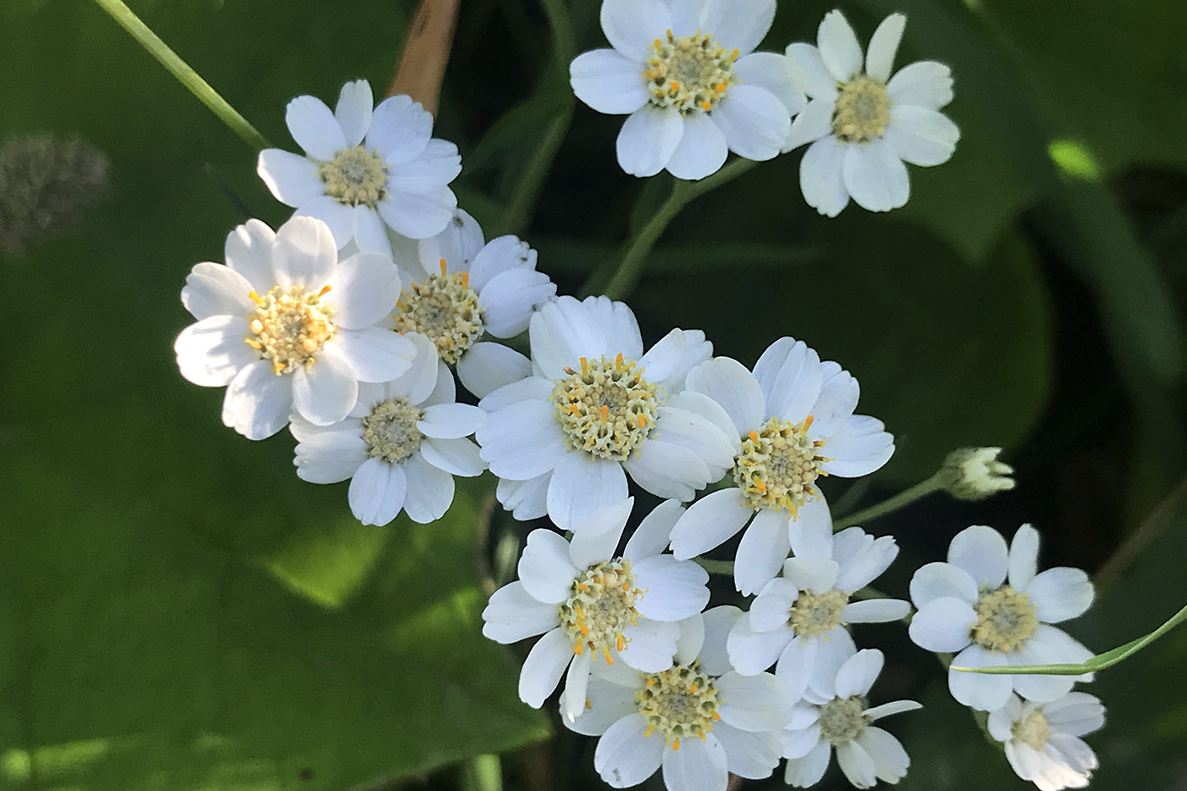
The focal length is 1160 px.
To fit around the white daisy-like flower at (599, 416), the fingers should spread 15 mm.
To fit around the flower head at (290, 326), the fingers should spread 13 mm.
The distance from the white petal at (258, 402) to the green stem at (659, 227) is 27 mm.
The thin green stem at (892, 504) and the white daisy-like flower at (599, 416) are 21 mm apart.
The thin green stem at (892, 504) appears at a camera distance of 76 mm.
